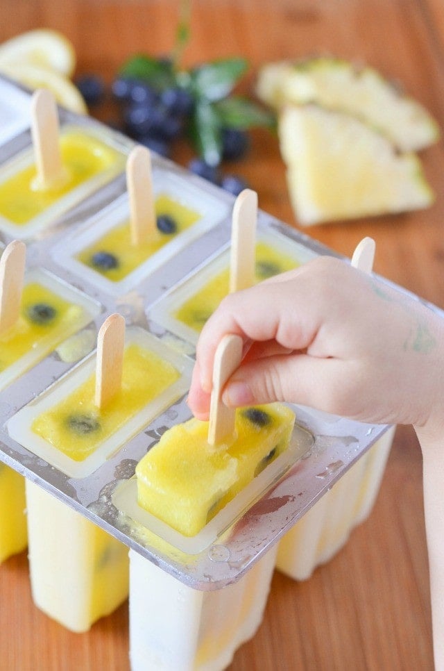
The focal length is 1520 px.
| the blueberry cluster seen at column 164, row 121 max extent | 4 inches |
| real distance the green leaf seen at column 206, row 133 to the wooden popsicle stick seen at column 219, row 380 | 12 inches |
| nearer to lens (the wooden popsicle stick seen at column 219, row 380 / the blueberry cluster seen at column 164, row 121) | the wooden popsicle stick |
